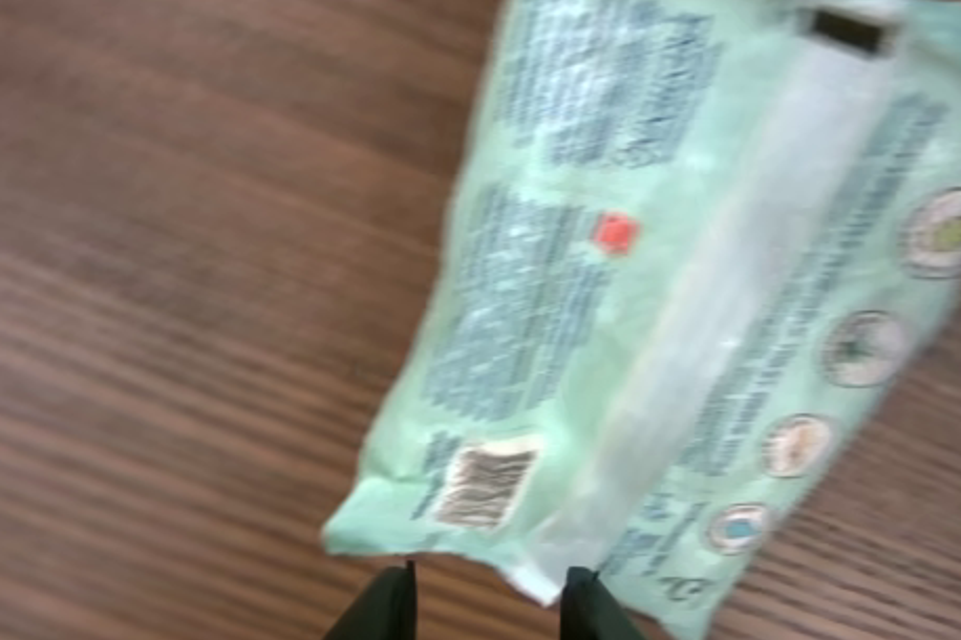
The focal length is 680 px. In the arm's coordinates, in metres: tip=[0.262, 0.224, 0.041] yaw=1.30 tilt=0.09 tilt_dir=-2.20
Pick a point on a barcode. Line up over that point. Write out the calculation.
Barcode: at (489, 466)
Spot straight below the gripper: (502, 458)
Gap right in the picture ~ -0.002 m
Gap up in the picture ~ -0.003 m
Picture right, in the arm's axes = (cos(yaw), sin(yaw)) = (cos(1.30), sin(1.30)) = (0.267, 0.964)
Picture up, in the arm's axes = (-sin(yaw), cos(yaw)) = (-0.964, 0.267)
Move = gap right * picture right + gap up * picture up = -0.002 * (0.267, 0.964) + (-0.003) * (-0.964, 0.267) = (0.002, -0.003) m
Target = tip + move = (0.262, 0.224) + (0.002, -0.003) = (0.264, 0.221) m
Length of the move = sqrt(0.002**2 + (-0.003)**2) = 0.004 m
Lined up to begin with (within 0.02 m)? 0.004 < 0.02, so yes
